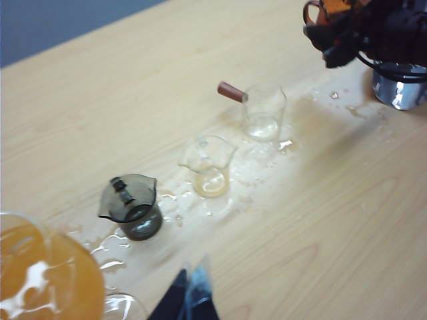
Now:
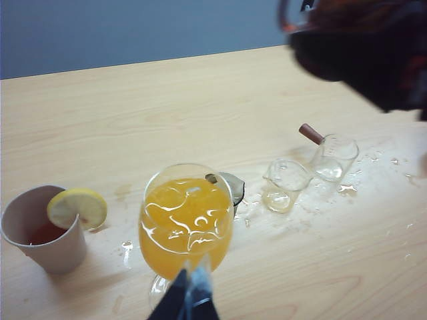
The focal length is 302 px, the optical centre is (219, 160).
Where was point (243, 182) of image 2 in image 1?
[154, 179]
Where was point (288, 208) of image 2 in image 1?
[224, 188]
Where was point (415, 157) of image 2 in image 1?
[356, 84]
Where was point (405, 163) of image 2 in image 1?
[346, 94]
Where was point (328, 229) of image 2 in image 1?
[272, 199]
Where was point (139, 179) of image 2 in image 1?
[39, 208]
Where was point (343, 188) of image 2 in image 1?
[282, 145]
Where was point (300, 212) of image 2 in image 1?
[238, 188]
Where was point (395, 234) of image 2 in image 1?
[347, 181]
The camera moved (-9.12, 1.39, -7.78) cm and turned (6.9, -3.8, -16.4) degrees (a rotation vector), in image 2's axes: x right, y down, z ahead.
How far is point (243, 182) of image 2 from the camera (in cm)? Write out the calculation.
In image 1: (154, 179)
Lens distortion: small
Without the rotation = (154, 179) rotated by (-6.9, 3.8, 16.4) degrees = (166, 199)
Disparity in x = 166 - 243 = -77 px
Pixels from centre = 166 - 219 = -53 px
Depth = (focal length * move right - pixels from centre * move ahead) / disparity = (302 * (-9.12) - (-53) * (-7.78)) / (-77) = (-2754.24 - 412.34) / (-77) = -3166.58 / (-77) = 41.1 cm
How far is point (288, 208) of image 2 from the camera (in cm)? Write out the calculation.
In image 1: (224, 188)
Lens distortion: small
Without the rotation = (224, 188) rotated by (-6.9, 3.8, 16.4) degrees = (231, 228)
Disparity in x = 231 - 288 = -57 px
Pixels from centre = 231 - 219 = 12 px
Depth = (focal length * move right - pixels from centre * move ahead) / disparity = (302 * (-9.12) - 12 * (-7.78)) / (-57) = (-2754.24 - (-93.36)) / (-57) = -2660.88 / (-57) = 46.7 cm
